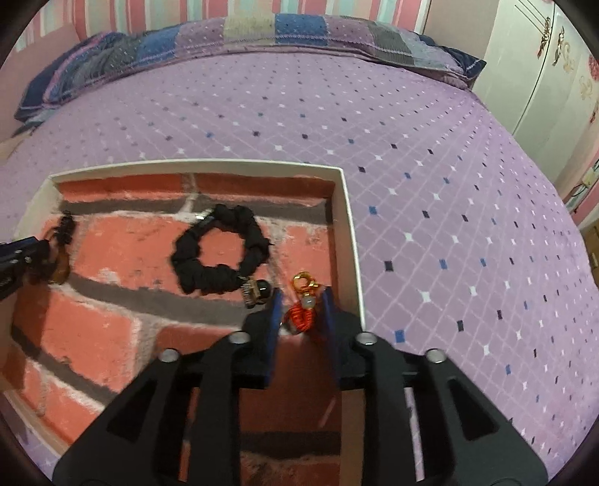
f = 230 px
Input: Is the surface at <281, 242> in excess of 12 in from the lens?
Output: No
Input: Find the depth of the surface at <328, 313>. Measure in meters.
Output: 0.093
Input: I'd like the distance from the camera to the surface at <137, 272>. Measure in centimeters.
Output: 13.6
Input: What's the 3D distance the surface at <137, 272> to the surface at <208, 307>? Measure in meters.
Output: 0.064
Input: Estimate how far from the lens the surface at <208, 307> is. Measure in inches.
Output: 5.1
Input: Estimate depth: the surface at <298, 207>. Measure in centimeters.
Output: 18.0
